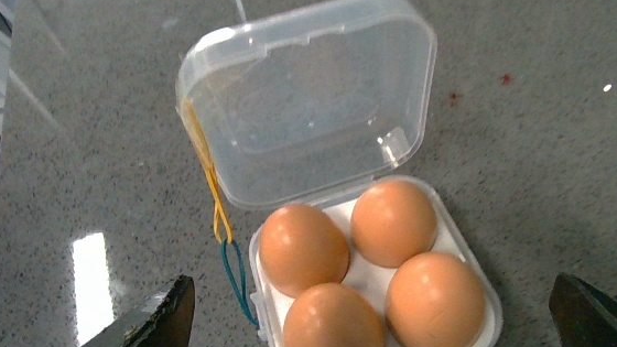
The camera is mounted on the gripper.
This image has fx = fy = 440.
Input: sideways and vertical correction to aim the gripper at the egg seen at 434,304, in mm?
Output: 34 mm right, 57 mm down
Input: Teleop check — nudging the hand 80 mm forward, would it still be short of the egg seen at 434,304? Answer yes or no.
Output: no
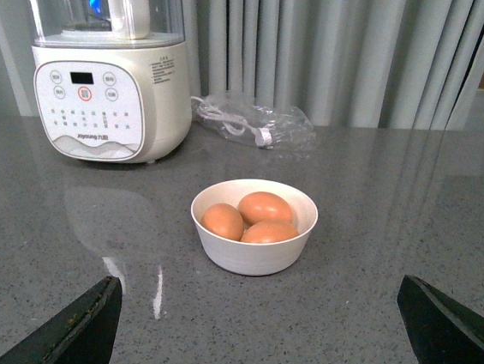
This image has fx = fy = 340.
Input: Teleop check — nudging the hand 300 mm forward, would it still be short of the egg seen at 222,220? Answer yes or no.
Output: no
